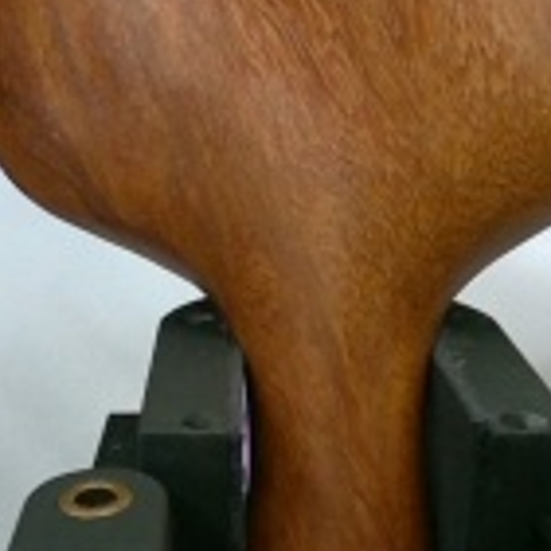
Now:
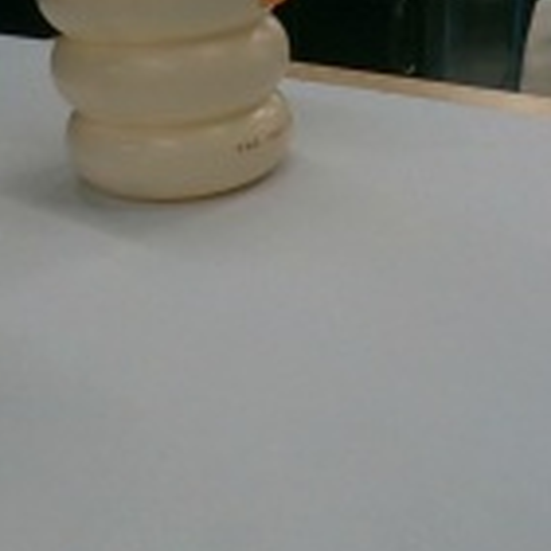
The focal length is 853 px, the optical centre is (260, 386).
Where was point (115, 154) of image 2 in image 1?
out of view
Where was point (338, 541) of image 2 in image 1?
out of view
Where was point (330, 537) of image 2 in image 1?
out of view
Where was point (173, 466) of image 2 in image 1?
out of view
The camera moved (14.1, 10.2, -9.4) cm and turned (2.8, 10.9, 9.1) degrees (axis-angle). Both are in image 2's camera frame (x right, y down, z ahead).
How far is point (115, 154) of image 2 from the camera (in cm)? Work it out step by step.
Match in image 1: out of view, so can't triangulate
Estimated depth ~ 35.6 cm
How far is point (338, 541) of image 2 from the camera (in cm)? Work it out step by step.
Match in image 1: out of view, so can't triangulate
Estimated depth ~ 19.5 cm
